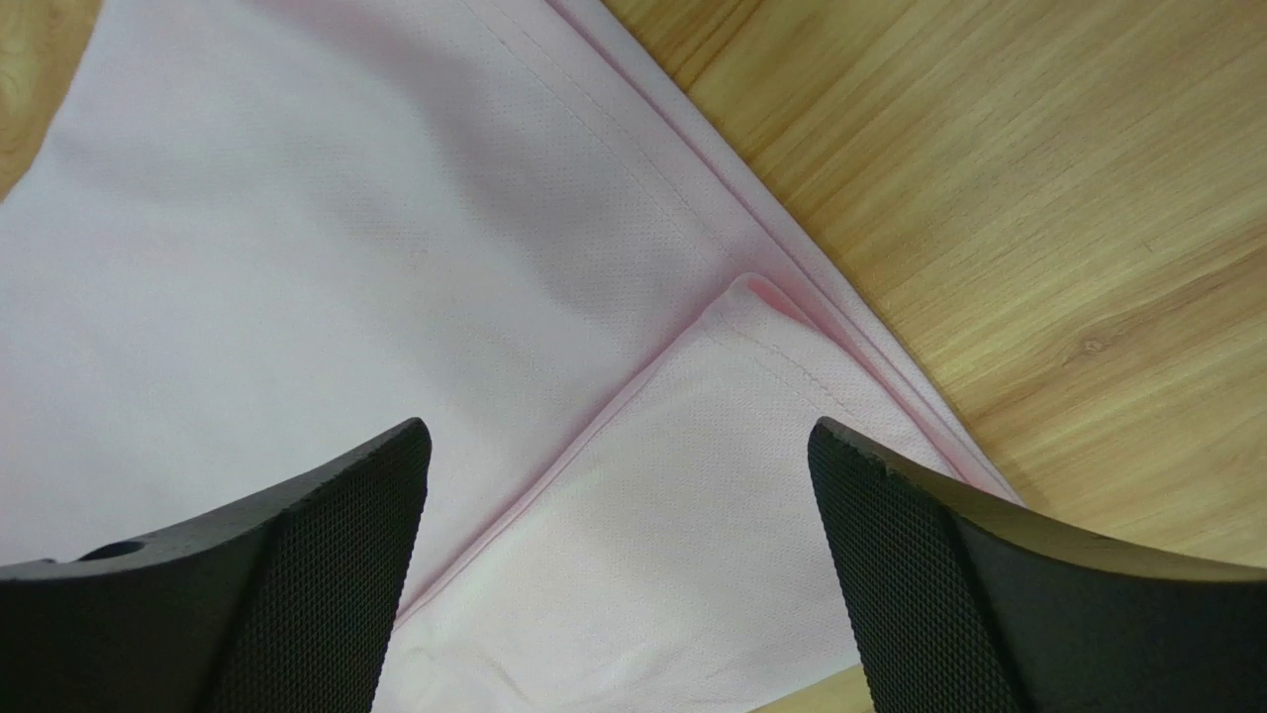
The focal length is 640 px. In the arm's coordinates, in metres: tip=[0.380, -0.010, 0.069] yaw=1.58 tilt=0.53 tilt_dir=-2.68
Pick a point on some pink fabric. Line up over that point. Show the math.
Pink fabric: pixel (380, 211)
Spot straight below the gripper: (667, 342)
Gap right in the picture ≈ -0.093 m
Gap up in the picture ≈ 0.038 m
Picture right, in the arm's axes = (cos(yaw), sin(yaw)) = (cos(1.58), sin(1.58)) = (-0.009, 1.000)
Picture up, in the arm's axes = (-sin(yaw), cos(yaw)) = (-1.000, -0.009)
Move = gap right * picture right + gap up * picture up = -0.093 * (-0.009, 1.000) + 0.038 * (-1.000, -0.009) = (-0.037, -0.093) m
Goal = tip + move = (0.380, -0.010) + (-0.037, -0.093) = (0.343, -0.103) m
Distance to move = sqrt((-0.037)^2 + (-0.093)^2) = 0.100 m
Already lined up (within 0.02 m)? 0.100 >= 0.02, so no
